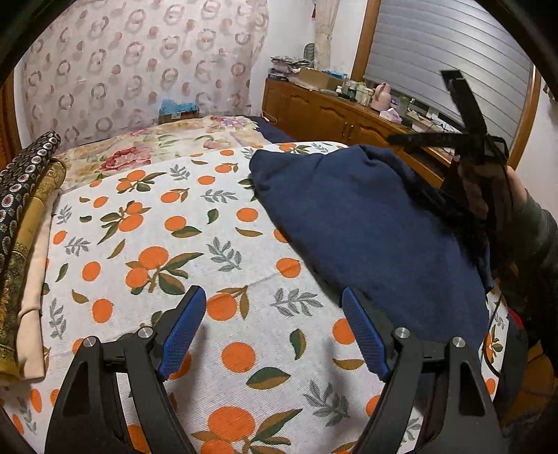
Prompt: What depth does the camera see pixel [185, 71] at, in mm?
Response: 1277 millimetres

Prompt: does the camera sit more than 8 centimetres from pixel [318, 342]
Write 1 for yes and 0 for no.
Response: 1

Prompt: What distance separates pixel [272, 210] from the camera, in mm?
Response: 210 millimetres

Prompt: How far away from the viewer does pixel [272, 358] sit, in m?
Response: 0.121 metres

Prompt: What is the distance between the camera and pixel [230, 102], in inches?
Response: 66.1 inches

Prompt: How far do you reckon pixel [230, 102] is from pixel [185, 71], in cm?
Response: 53.3 centimetres

